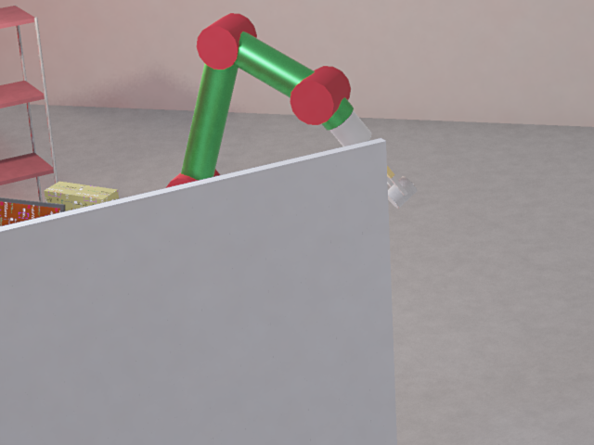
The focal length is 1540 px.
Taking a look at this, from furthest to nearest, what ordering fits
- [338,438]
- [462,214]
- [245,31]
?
1. [462,214]
2. [245,31]
3. [338,438]

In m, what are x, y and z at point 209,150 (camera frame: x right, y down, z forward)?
(-0.209, -0.171, 3.673)

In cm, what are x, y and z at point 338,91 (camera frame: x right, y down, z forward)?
(9.1, -29.1, 341.9)

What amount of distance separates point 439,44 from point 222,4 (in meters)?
1.002

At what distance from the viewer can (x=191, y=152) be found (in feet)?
12.085

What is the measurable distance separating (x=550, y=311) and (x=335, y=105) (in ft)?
6.274

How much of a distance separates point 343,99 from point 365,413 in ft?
2.292

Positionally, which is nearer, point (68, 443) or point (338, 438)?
point (68, 443)

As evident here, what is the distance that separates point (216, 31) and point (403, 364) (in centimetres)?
163.4

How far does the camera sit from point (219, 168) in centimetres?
647.7

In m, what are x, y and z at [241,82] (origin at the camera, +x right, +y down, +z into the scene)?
(-0.253, -0.644, 7.070)

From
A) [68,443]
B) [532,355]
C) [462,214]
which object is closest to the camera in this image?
[68,443]

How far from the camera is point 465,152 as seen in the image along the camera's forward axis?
21.268ft

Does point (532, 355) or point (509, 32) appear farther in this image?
point (509, 32)

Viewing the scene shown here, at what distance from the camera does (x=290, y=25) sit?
22.622 ft

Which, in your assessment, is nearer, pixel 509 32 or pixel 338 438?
pixel 338 438

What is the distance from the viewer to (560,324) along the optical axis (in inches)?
196.00

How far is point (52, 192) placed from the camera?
3.551 m

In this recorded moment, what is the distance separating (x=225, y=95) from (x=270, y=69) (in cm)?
17.8

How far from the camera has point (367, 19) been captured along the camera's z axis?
6.783 m

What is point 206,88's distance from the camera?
3.600 m

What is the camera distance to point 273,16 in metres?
6.900

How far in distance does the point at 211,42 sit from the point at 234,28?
0.203 ft
